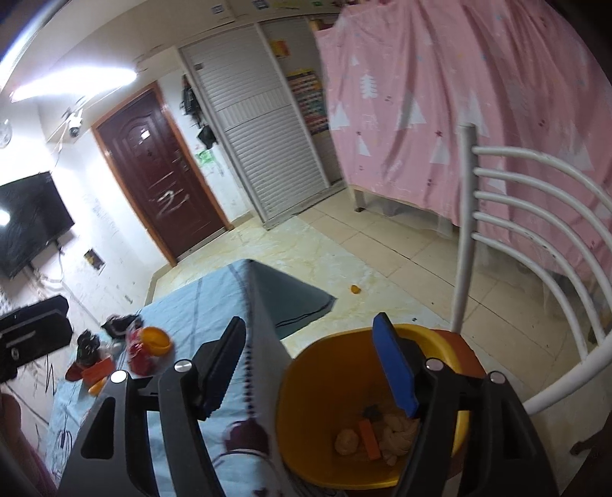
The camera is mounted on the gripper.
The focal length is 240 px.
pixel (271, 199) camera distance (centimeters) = 213.7
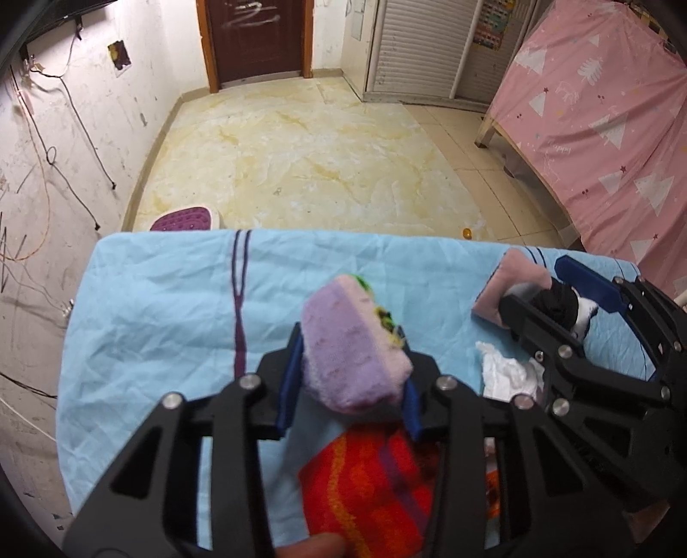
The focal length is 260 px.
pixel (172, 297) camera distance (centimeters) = 12.4
